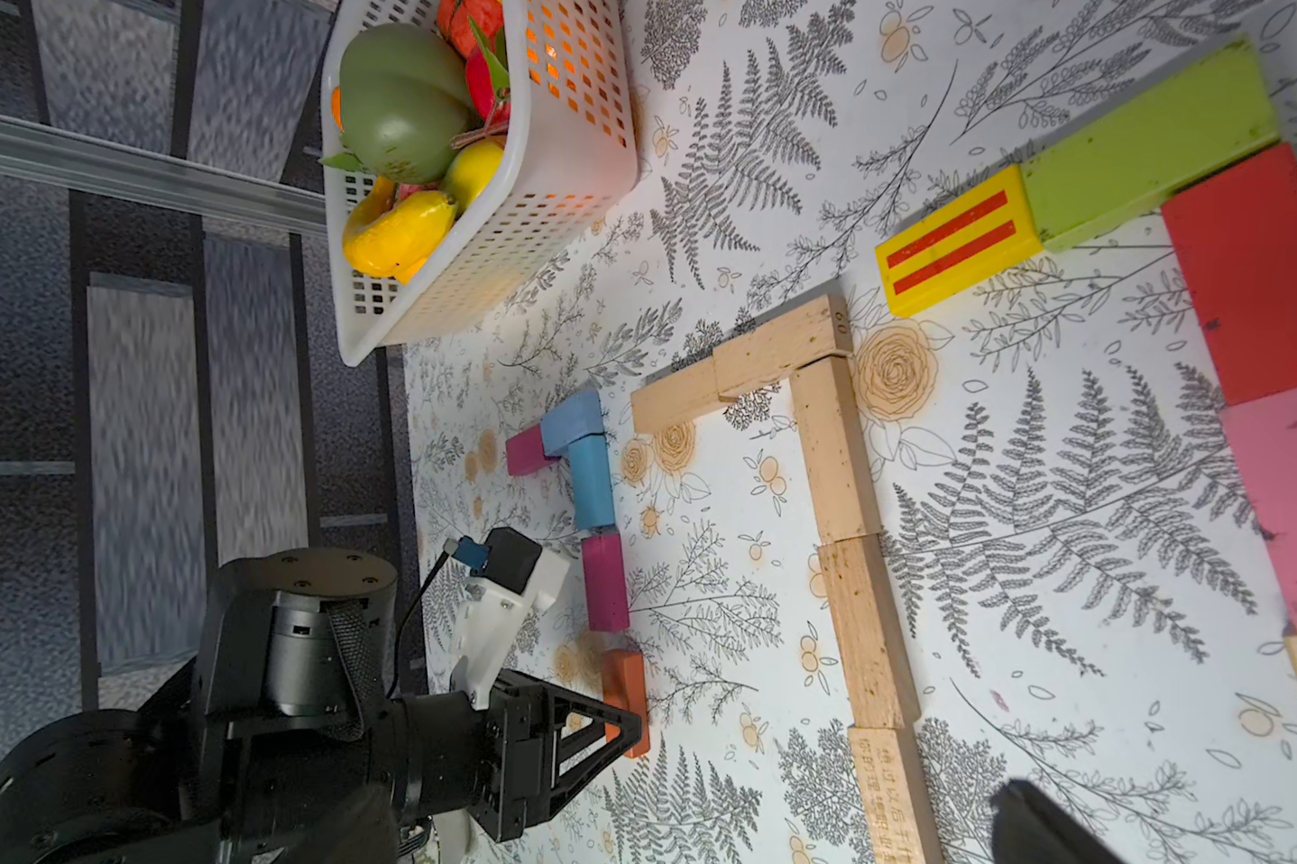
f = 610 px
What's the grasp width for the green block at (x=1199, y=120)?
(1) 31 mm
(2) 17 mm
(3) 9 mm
1
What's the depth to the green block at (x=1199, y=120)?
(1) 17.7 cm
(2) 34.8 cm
1
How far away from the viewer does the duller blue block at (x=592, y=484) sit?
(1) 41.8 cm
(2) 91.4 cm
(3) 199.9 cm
1
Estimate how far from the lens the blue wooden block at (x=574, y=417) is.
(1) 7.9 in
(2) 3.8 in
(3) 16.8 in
3
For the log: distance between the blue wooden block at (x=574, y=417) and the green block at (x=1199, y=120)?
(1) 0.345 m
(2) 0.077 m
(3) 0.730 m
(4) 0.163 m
1
